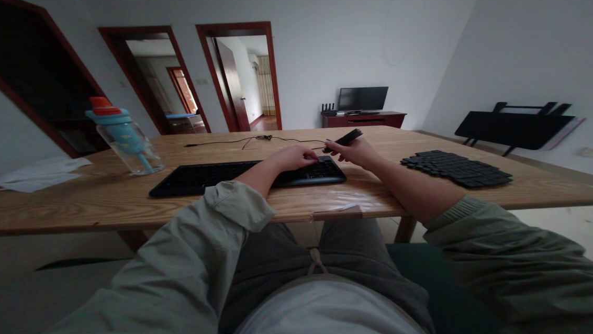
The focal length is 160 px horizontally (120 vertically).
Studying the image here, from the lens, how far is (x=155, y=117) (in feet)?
8.356

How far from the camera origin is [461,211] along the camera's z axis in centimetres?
22.1

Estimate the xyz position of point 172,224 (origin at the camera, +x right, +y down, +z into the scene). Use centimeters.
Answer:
(-15.2, 9.2, 20.0)

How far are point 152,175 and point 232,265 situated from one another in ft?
1.389

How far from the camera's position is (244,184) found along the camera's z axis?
24.7 centimetres

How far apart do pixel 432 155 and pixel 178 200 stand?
66.6cm

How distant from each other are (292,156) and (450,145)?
633 millimetres

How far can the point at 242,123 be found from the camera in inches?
115.40

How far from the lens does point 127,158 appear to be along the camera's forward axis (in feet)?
1.307

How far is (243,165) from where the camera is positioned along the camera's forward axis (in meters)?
0.432

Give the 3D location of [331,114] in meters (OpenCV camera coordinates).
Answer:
(0.528, -1.063, 2.430)

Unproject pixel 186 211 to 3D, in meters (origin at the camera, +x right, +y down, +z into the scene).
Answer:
(-0.150, 0.081, 0.222)

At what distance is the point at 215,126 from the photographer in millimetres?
2637

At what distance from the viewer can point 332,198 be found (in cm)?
31.9

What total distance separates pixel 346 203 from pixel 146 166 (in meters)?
0.545

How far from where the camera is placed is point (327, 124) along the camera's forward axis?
2472 millimetres
